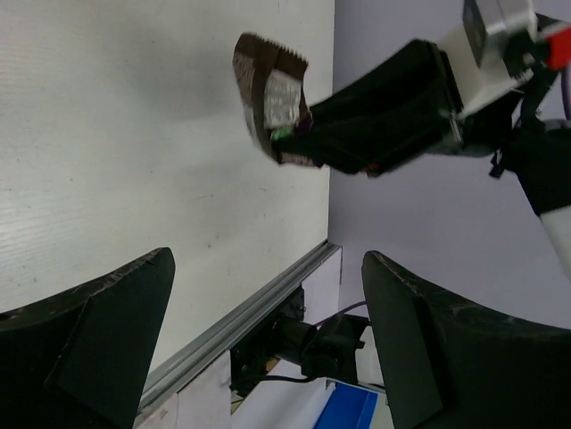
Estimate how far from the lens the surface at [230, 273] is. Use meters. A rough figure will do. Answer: 0.43 meters.
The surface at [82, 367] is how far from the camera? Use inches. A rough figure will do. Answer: 3 inches.
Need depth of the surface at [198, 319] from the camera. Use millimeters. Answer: 389 millimeters.
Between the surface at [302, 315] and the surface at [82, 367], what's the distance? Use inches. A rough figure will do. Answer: 23 inches.
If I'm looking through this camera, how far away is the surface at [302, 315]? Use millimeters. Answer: 630 millimeters.
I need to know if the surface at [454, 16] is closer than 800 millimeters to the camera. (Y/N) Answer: Y.
